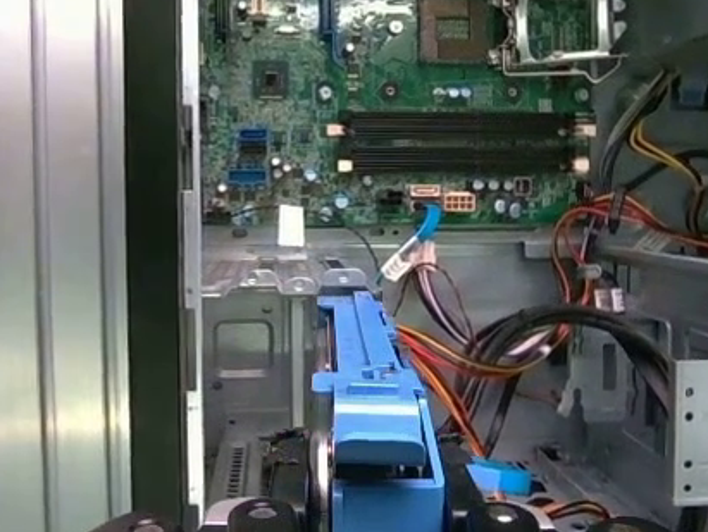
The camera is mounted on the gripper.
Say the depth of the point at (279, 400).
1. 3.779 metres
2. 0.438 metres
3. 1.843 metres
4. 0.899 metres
2

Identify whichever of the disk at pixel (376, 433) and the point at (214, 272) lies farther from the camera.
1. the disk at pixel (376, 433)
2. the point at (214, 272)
2

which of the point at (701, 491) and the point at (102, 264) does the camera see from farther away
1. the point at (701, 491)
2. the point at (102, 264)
2

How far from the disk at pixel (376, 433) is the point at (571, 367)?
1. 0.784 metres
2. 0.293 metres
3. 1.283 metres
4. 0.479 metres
2

